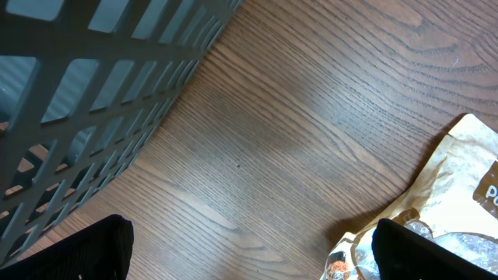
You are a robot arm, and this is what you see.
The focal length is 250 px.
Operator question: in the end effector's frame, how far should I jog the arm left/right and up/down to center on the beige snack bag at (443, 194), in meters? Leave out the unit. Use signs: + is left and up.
[-0.179, -0.073]
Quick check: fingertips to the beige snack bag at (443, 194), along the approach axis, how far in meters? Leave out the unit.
0.115
